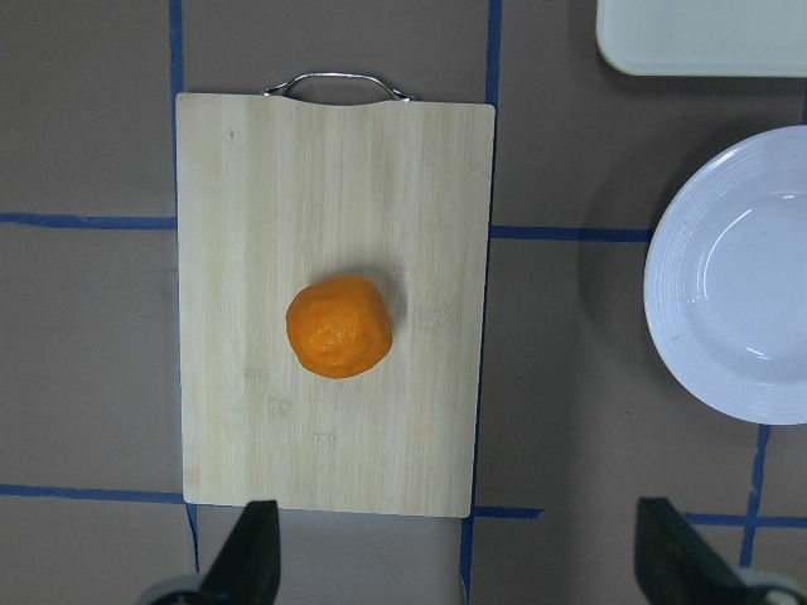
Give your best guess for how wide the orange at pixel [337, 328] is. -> 2.9 inches
